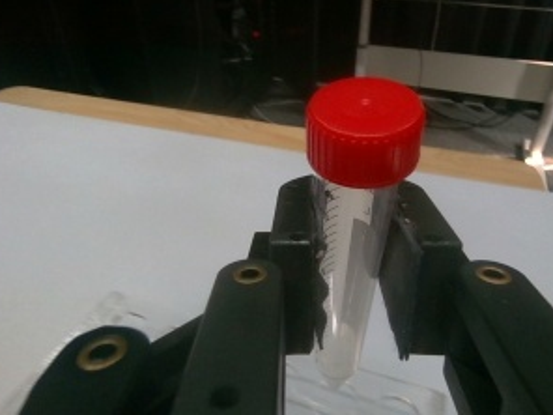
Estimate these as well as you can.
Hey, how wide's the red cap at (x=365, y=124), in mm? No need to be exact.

About 17 mm, judging by the image.

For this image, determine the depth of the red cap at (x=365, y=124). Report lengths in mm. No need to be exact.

The camera is 57 mm from the red cap at (x=365, y=124).

